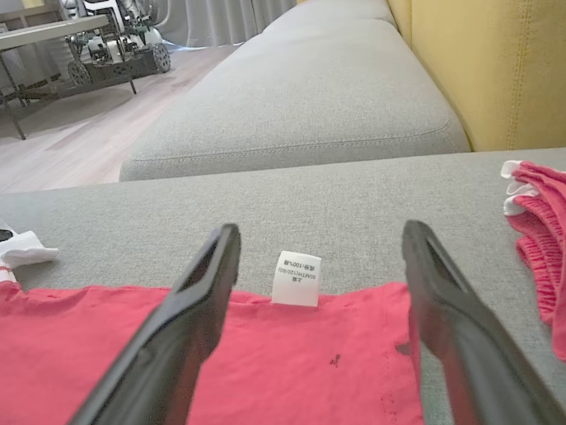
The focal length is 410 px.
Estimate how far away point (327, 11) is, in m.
1.65
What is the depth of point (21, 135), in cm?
196.3
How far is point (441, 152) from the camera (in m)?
0.58
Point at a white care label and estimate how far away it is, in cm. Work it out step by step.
Position in the image: (297, 272)
Edges: (293, 304), (300, 253)
Size in the image = √((300 − 293)² + (304 − 253)²) = 51 px
True size ≈ 3.0 cm
Depth = focal length × true size / size in the image = 410 × 3.0 / 51 = 24.1 cm
